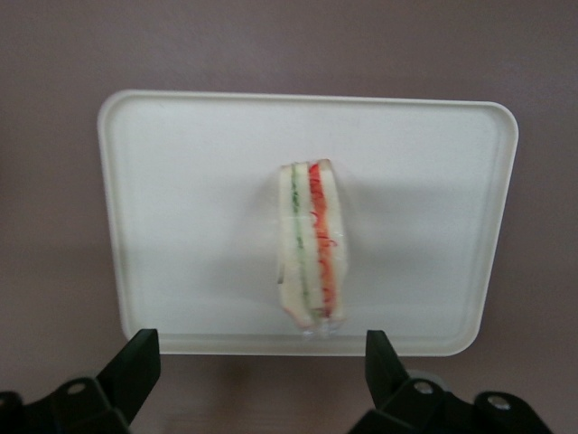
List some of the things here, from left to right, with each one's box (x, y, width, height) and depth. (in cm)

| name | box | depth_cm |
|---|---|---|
| white plastic tray | [98, 90, 419, 265] | 33.1 |
| wrapped sandwich | [278, 159, 70, 176] | 28.4 |

